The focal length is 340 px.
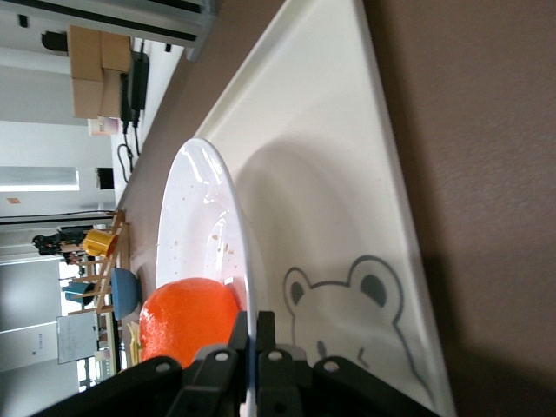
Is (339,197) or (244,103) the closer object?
(339,197)

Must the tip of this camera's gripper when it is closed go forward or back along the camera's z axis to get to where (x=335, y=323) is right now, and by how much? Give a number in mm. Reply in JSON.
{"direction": "forward", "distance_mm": 26}

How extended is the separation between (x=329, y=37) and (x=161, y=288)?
0.574ft

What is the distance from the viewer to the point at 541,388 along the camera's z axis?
108 millimetres

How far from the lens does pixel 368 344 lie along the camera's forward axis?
16.8 centimetres

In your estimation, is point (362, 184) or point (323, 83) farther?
point (323, 83)

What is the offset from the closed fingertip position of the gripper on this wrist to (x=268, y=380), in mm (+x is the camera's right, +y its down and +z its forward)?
(7, -7, -60)

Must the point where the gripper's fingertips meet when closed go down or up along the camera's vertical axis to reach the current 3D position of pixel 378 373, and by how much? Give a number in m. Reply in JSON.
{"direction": "down", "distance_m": 0.021}

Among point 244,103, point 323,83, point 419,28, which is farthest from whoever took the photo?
point 244,103

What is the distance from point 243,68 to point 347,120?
0.399 feet

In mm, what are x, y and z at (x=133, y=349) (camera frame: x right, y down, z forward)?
(-377, 359, 856)

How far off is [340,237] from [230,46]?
8.37 inches

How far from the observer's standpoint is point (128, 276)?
0.862 m

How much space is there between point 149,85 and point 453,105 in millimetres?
599

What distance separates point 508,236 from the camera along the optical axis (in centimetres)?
11.3

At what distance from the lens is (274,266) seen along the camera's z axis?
24.6 cm

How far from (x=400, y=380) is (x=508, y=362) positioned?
0.051 metres

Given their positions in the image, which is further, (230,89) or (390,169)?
(230,89)

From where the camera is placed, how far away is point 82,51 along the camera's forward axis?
734 millimetres

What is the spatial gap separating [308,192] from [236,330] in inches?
3.81

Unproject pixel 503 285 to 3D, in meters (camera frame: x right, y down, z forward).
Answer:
(0.077, 0.026, 0.116)

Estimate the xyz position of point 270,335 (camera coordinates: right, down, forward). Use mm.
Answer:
(-4, 51, 135)

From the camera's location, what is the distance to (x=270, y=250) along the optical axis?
0.251 meters

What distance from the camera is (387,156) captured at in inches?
5.79

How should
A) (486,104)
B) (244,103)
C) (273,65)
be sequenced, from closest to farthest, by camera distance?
(486,104) → (273,65) → (244,103)

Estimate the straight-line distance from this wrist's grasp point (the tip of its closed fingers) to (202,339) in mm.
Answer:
40

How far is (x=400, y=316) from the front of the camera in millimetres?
150
